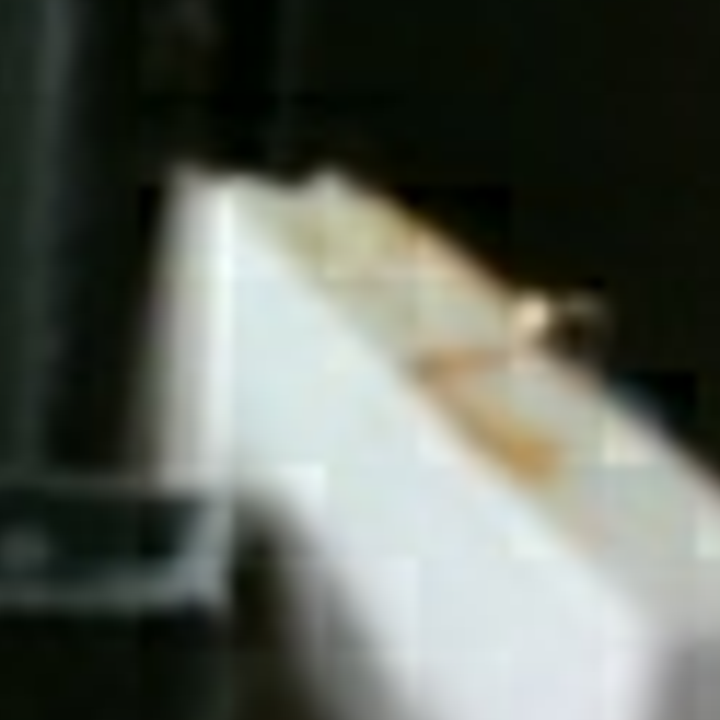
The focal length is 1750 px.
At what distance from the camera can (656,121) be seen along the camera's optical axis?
78 mm

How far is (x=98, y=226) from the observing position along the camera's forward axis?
0.067 metres

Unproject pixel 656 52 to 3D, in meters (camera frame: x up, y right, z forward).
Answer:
(0.013, 0.013, 0.076)

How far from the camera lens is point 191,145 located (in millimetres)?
68

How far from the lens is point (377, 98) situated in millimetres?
71

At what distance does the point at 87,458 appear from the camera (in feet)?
0.232

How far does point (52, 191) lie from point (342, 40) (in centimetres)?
1.3

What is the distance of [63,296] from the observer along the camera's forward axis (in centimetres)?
6.8

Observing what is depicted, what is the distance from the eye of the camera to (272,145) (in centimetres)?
7.0

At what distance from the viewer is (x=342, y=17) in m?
0.068

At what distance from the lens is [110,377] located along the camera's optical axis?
0.070 metres

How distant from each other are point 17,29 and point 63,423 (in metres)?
0.015

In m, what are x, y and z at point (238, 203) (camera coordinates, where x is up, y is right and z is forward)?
(0.006, -0.005, 0.066)

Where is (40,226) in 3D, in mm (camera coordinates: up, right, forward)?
(5, -12, 67)
